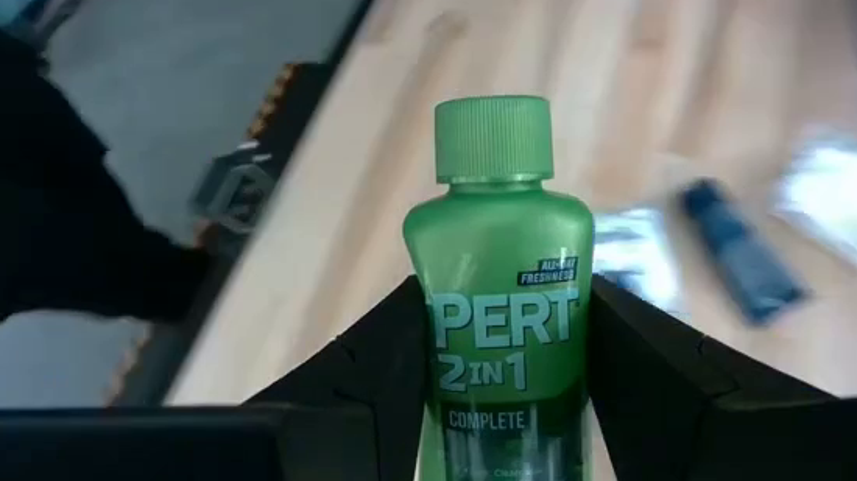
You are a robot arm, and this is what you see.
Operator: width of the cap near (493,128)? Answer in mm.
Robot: About 15 millimeters
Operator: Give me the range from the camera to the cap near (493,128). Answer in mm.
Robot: About 90 millimeters
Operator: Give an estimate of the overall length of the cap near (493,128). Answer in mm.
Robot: About 21 millimeters
